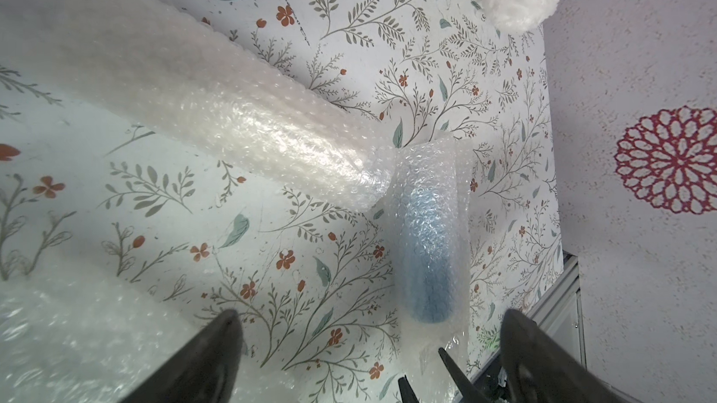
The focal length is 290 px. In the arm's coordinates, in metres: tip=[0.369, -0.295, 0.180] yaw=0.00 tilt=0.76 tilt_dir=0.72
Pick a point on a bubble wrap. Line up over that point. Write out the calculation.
Bubble wrap: at (74, 25)
Where the gripper would land: (250, 227)
Offset right in the picture ≈ -0.092 m
Offset up in the picture ≈ 0.111 m
Picture right, in the arm's axes = (cos(yaw), sin(yaw)) = (cos(0.00), sin(0.00)) = (1.000, 0.000)
Picture up, in the arm's axes = (-sin(yaw), cos(yaw)) = (0.000, 1.000)
Move = offset right * picture right + offset up * picture up = -0.092 * (1.000, 0.000) + 0.111 * (0.000, 1.000) = (-0.092, 0.111) m
Target = tip + move = (0.369, -0.295) + (-0.092, 0.111) = (0.277, -0.184) m
Length of the move = sqrt((-0.092)^2 + 0.111^2) = 0.144 m
Lined up before moving (within 0.02 m)? 0.144 >= 0.02, so no
